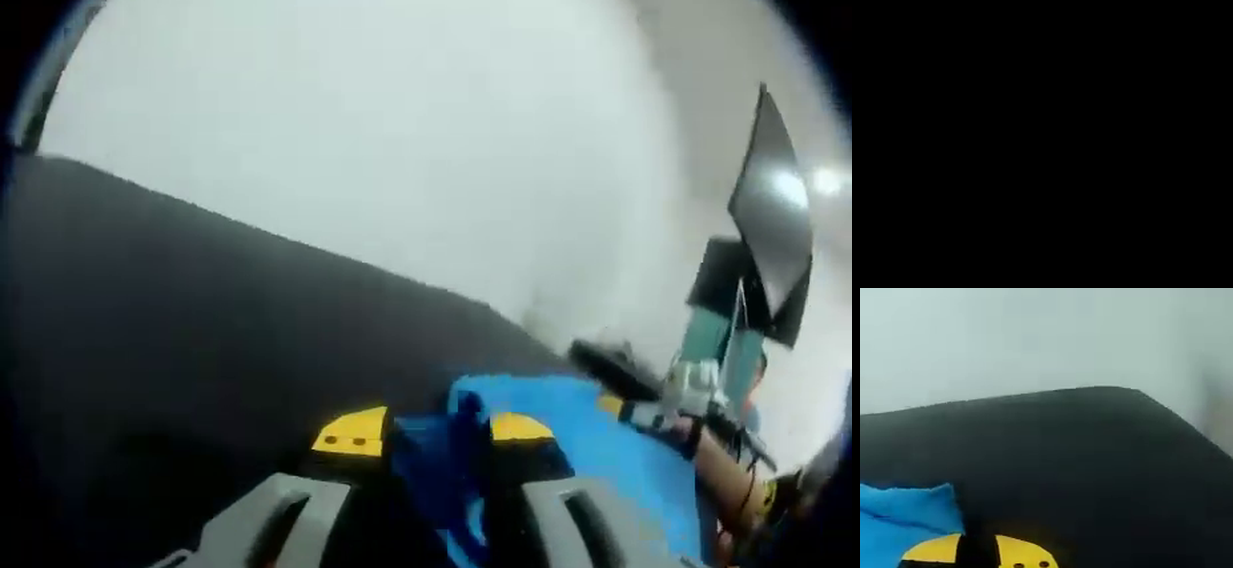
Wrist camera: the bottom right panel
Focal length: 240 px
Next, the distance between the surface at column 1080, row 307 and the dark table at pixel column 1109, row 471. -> 379 millimeters
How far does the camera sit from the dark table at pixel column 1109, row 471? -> 181 millimeters
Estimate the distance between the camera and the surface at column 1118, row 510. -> 139 millimeters
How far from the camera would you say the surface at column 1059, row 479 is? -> 179 millimeters
